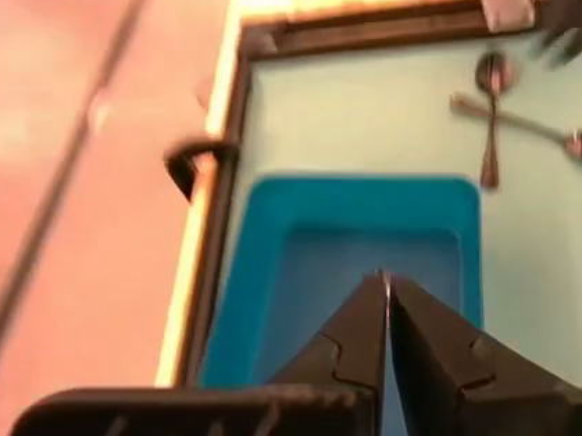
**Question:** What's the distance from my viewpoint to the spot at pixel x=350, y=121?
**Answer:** I'd say 0.472 meters.

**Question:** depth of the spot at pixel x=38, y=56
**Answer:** Maybe 2.310 meters.

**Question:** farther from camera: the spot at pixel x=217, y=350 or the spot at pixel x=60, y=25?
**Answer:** the spot at pixel x=60, y=25

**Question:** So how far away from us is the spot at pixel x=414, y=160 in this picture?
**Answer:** Maybe 0.428 meters.

